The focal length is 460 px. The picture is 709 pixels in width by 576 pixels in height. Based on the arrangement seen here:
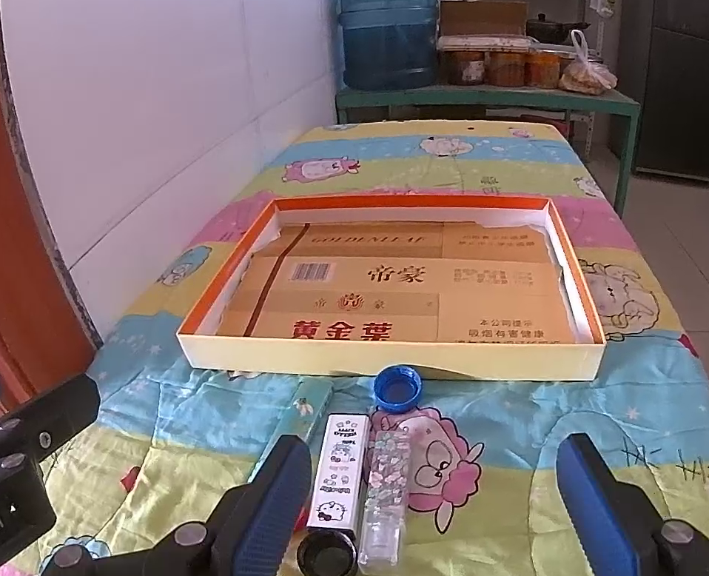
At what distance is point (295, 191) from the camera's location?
602 mm

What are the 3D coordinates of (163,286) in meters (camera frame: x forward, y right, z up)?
(0.436, -0.195, 0.005)

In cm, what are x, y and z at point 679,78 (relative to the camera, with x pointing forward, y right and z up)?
(153.6, 143.1, 102.1)

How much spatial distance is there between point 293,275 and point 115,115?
9.63 inches

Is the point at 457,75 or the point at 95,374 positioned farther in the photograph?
the point at 457,75

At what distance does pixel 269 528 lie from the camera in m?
0.084

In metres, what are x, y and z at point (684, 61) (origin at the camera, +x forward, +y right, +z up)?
(1.481, 1.437, 1.100)

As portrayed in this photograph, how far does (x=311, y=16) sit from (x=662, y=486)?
1043 millimetres

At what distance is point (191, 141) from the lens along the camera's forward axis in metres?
0.519

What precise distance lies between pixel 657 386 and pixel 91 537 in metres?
0.392

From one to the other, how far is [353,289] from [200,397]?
0.504 ft

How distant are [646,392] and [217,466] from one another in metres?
0.285

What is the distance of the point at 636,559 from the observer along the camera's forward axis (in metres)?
0.056

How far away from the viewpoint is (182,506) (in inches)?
9.34

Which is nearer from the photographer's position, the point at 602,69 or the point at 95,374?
the point at 95,374

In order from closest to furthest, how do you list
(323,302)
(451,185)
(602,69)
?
(323,302) < (451,185) < (602,69)

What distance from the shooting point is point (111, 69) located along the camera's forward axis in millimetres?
360

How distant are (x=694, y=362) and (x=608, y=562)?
28.8cm

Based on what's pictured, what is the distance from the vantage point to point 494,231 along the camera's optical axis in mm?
448

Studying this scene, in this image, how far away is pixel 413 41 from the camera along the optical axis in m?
1.073

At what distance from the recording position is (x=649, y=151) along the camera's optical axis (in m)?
1.778

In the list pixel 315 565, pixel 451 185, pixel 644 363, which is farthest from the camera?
pixel 451 185
